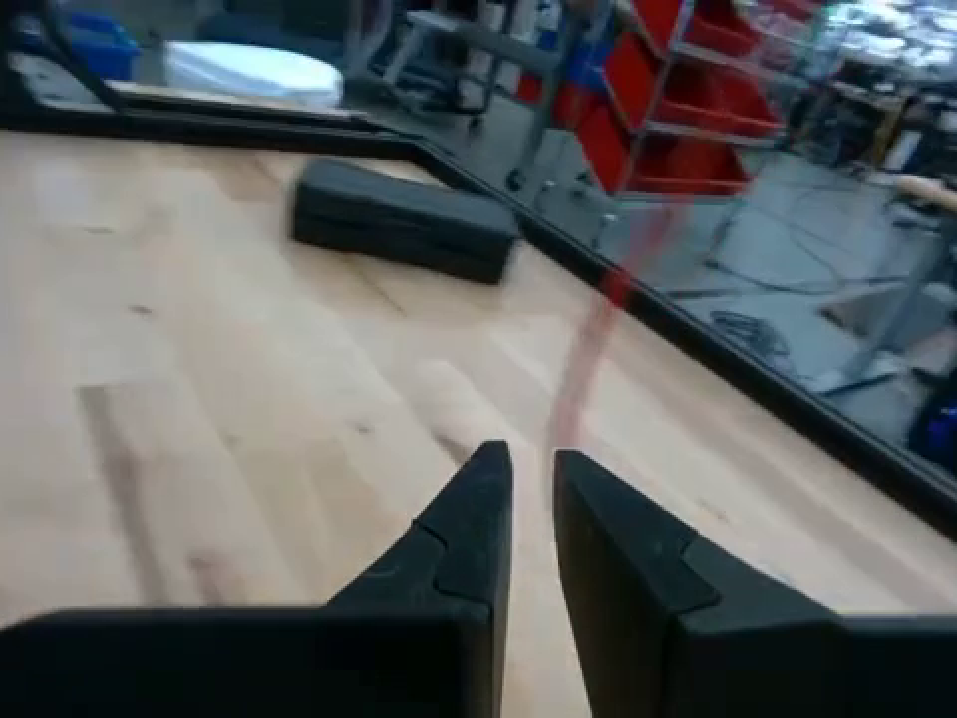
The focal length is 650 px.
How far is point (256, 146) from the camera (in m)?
0.578
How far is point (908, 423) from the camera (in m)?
2.299
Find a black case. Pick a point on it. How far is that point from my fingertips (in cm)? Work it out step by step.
Where the fingertips would meet: pixel (536, 472), depth ~ 10.9 cm
Black case: pixel (365, 212), depth ~ 42.9 cm
Forward = object depth - fingertip depth = 42.9 - 10.9 = 32.0 cm
Right of the fingertips ~ -8.2 cm
Down from the fingertips ~ -11.8 cm
Distance = sqrt(forward**2 + right**2 + down**2) = sqrt(32.0**2 + (-8.2)**2 + (-11.8)**2) = 35.1 cm
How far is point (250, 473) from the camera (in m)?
0.248
